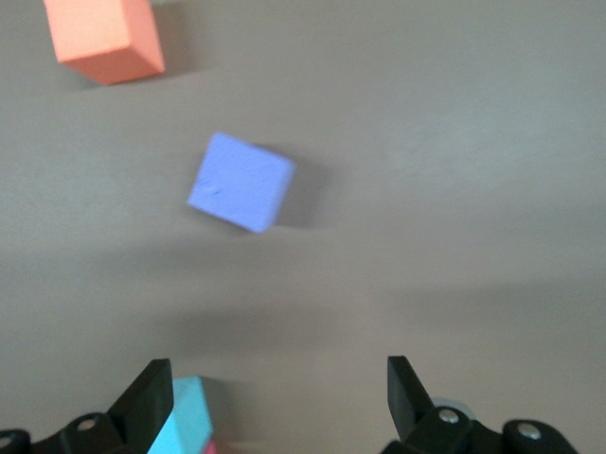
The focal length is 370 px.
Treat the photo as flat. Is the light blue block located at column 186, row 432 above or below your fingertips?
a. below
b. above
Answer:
a. below
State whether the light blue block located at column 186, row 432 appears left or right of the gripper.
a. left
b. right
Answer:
a. left
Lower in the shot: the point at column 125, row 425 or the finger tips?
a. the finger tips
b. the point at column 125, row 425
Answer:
b. the point at column 125, row 425
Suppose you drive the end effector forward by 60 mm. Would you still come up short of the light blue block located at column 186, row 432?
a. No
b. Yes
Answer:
b. Yes
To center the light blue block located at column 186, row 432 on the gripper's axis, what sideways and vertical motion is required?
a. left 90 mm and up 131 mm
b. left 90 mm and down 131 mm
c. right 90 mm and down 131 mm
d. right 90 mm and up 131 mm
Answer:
b. left 90 mm and down 131 mm
